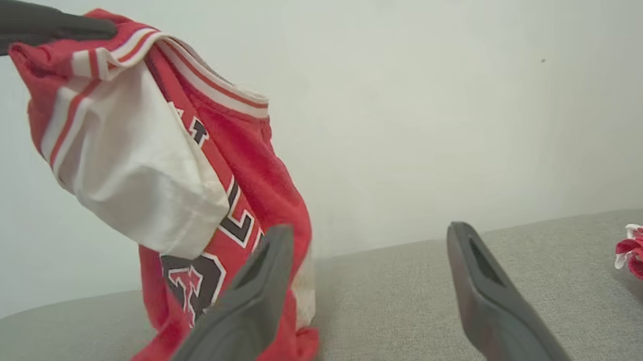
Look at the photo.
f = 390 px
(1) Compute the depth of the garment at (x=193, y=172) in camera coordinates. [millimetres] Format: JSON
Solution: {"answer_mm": 241}
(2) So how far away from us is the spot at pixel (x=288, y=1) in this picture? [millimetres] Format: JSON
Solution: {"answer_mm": 615}
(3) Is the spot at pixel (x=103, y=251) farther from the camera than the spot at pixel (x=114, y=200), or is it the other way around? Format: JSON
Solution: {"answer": "spot at pixel (x=103, y=251)"}
